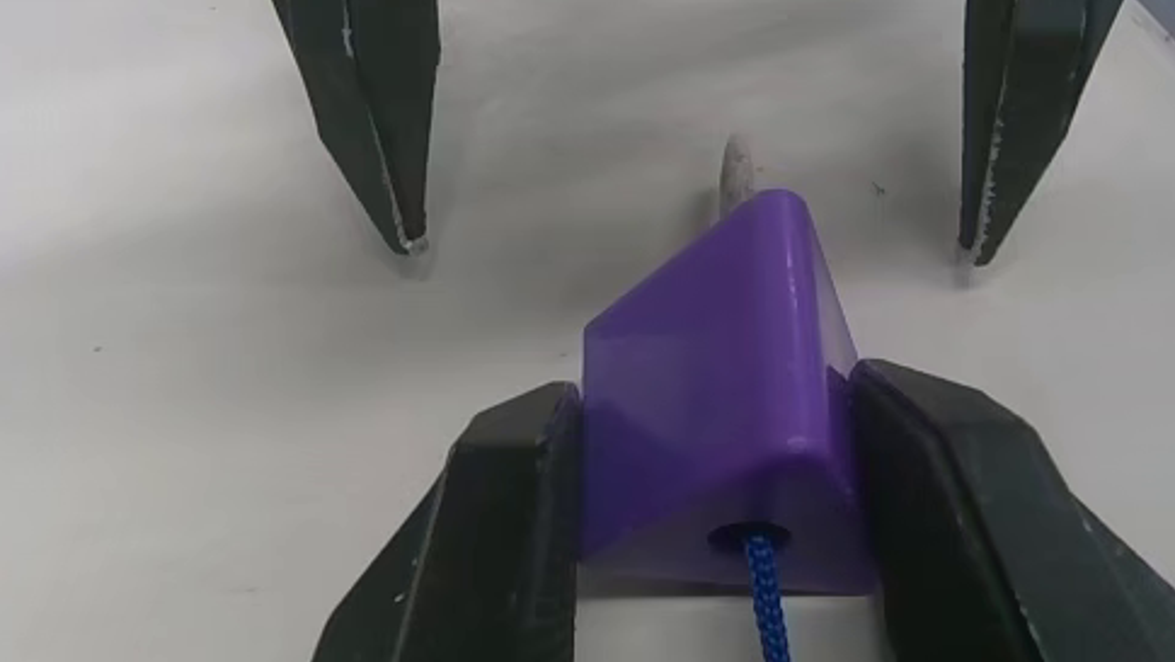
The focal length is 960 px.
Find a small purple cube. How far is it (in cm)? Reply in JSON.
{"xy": [723, 394], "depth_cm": 8.3}
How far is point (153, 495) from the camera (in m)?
0.11
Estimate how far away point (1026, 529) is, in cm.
6.5
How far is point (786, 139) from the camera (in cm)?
13.6
